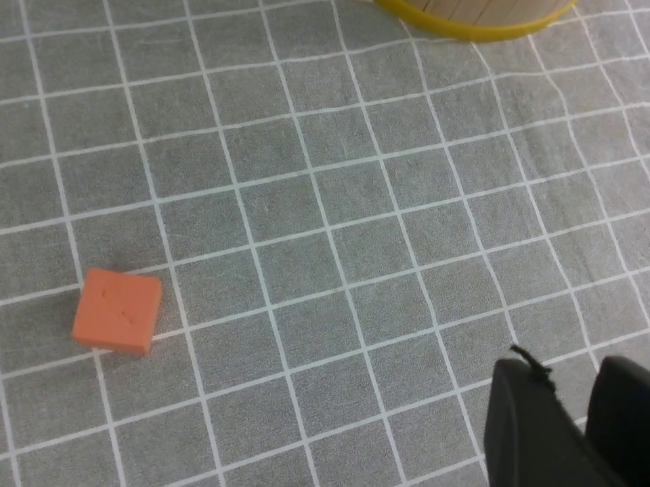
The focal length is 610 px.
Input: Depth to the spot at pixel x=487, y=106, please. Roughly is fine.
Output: 44cm.
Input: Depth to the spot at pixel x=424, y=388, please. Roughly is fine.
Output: 37cm.
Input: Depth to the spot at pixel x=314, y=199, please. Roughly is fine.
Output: 39cm.
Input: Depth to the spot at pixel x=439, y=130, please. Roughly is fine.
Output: 43cm.
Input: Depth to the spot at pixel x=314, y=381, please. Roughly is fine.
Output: 35cm.
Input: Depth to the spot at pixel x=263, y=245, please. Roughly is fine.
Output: 37cm.
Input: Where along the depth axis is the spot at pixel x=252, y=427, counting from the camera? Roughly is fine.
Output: 34cm.
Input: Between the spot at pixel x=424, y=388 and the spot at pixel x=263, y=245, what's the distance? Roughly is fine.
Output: 13cm.
